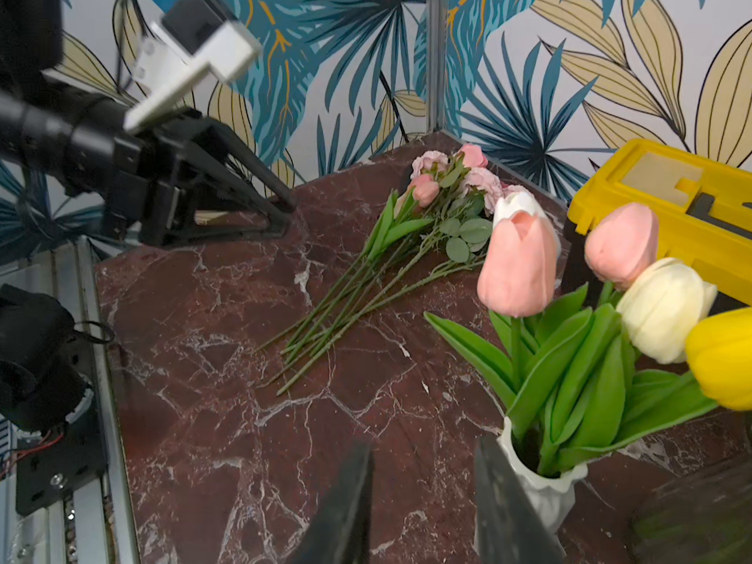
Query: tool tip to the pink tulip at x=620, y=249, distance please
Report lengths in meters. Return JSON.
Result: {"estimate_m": 0.15}
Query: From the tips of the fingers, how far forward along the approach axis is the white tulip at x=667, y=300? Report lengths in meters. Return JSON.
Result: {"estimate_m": 0.08}
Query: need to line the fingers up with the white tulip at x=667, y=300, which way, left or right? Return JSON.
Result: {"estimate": "right"}
